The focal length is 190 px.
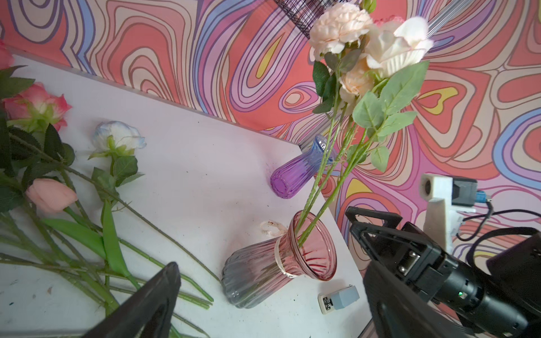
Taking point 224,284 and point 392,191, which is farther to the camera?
point 392,191

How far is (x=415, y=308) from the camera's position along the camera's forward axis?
0.06 m

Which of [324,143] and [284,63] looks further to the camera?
[284,63]

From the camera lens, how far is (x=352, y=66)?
228 mm

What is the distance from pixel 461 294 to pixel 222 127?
643 mm

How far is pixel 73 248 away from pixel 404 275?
434 mm

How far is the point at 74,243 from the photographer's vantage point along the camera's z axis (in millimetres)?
277

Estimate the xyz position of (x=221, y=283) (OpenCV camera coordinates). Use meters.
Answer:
(-0.101, 0.220, 0.378)

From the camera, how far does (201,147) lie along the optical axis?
543 mm

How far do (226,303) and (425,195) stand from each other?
378 millimetres

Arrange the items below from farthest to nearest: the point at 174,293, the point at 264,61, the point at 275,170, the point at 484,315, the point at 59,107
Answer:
1. the point at 275,170
2. the point at 264,61
3. the point at 59,107
4. the point at 484,315
5. the point at 174,293

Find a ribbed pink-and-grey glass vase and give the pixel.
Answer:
(272, 266)

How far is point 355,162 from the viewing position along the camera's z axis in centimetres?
26.5

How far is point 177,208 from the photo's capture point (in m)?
0.40

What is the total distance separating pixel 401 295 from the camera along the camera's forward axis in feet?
0.23

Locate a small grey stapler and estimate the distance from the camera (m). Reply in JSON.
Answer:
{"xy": [339, 298], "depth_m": 0.486}

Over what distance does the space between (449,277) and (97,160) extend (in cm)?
56.6

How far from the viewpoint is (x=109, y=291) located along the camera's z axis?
10.42 inches

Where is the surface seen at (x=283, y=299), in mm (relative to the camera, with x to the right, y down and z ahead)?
(26, 296, 449)
